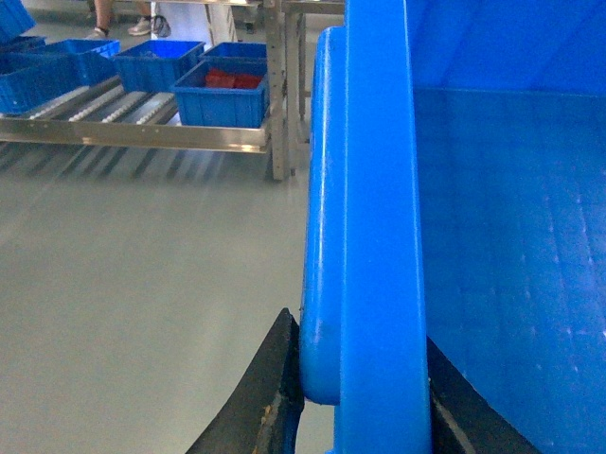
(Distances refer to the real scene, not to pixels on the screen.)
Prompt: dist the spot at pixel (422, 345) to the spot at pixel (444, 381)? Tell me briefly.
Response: Close to 8mm.

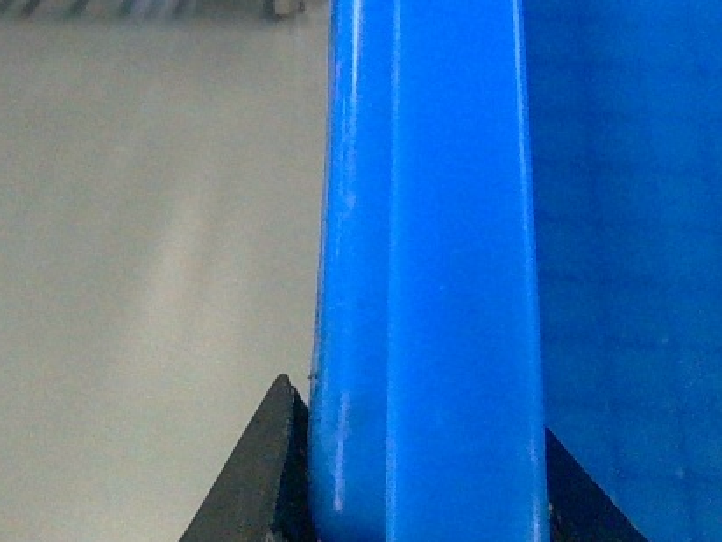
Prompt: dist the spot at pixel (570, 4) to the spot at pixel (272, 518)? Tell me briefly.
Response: Close to 254mm.

